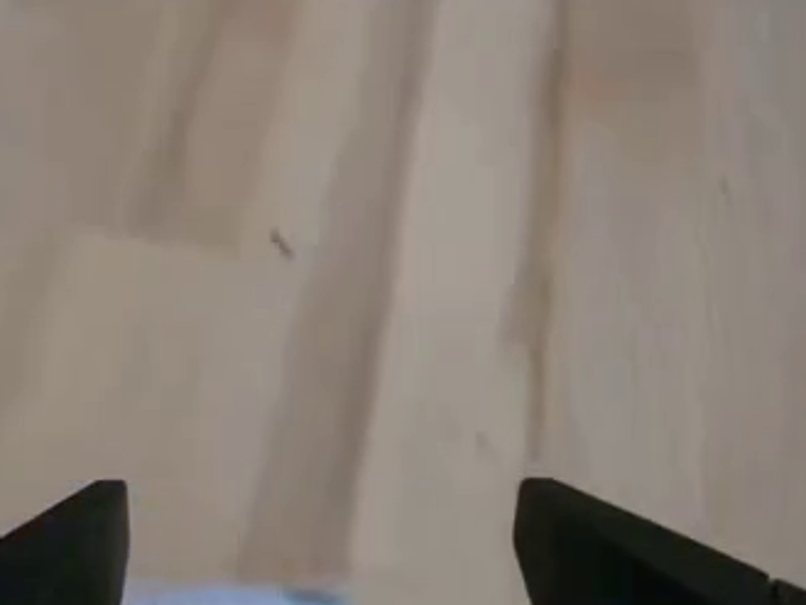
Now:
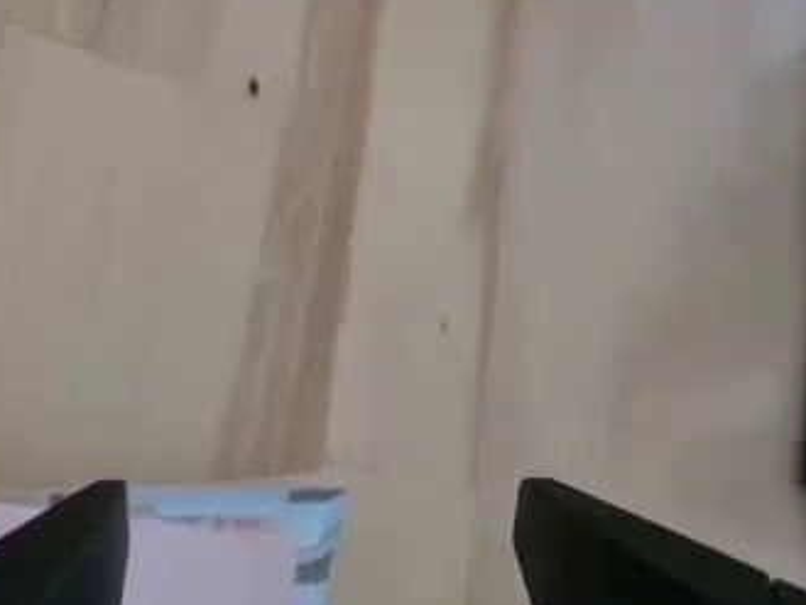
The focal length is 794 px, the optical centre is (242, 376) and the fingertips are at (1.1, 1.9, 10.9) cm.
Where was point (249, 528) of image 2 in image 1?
out of view
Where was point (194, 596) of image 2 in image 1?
out of view
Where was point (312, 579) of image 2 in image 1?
out of view
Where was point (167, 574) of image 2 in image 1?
out of view
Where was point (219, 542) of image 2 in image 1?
out of view
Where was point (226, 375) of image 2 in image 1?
[246, 496]
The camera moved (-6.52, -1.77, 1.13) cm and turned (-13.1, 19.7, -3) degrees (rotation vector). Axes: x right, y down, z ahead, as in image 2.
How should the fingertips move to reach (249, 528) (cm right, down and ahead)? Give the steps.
In image 1: out of view, so can't triangulate
Estimated depth ≈ 16.6 cm
Right of the camera = (x - centre x) * depth / focal length = (249 - 242) * 16.6 / 794 = 0.1 cm
Down from the camera = (y - centre y) * depth / focal length = (528 - 376) * 16.6 / 794 = 3.2 cm
Offset = (right, down, depth) - fingertips = (0.1, 3.2, 16.6) - (1.1, 1.9, 10.9) = (-1.0, 1.3, 5.7) cm
Between the fingers? no
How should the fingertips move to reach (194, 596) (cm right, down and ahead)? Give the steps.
In image 1: out of view, so can't triangulate
Estimated depth ≈ 15.8 cm
Right of the camera = (x - centre x) * depth / focal length = (194 - 242) * 15.8 / 794 = -1.0 cm
Down from the camera = (y - centre y) * depth / focal length = (596 - 376) * 15.8 / 794 = 4.4 cm
Offset = (right, down, depth) - fingertips = (-1.0, 4.4, 15.8) - (1.1, 1.9, 10.9) = (-2.1, 2.5, 4.9) cm
Between the fingers? no
